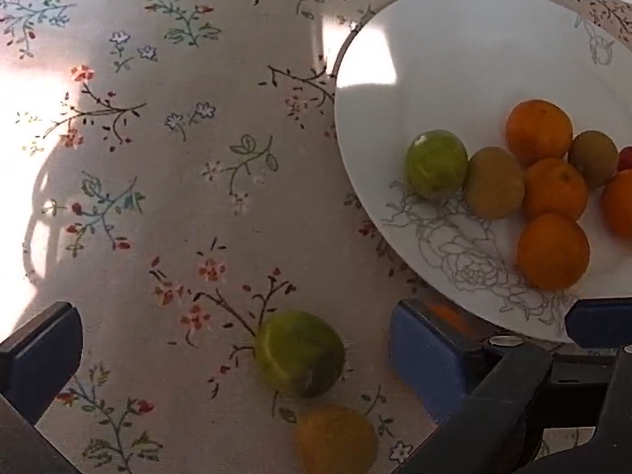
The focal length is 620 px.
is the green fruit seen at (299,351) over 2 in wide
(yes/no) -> No
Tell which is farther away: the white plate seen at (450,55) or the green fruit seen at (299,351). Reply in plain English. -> The white plate is further.
